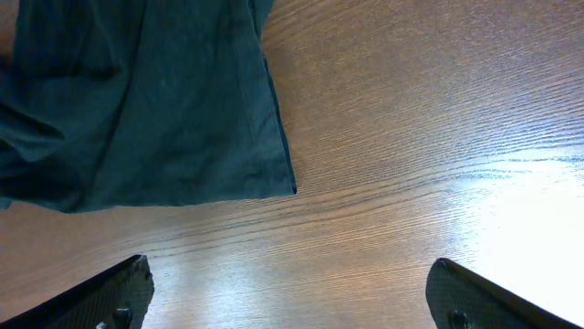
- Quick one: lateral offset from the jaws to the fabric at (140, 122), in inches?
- 5.9 in left.
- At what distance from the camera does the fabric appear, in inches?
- 11.5 in.
